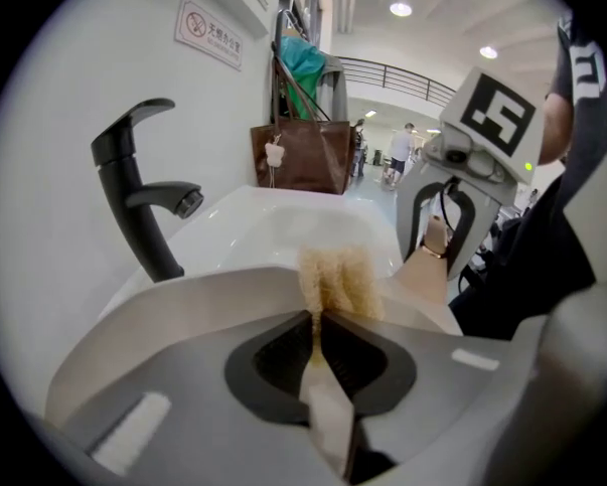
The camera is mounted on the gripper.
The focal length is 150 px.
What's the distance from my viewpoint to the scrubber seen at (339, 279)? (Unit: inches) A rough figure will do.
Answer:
4 in
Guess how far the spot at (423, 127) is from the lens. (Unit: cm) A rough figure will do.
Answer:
241 cm
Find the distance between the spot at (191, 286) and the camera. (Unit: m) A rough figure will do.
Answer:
0.11 m
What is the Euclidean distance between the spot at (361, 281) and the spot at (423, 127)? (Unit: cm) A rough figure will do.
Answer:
449 cm
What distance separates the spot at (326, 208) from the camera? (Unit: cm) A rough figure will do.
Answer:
37 cm
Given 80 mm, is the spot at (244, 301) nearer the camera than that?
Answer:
Nope
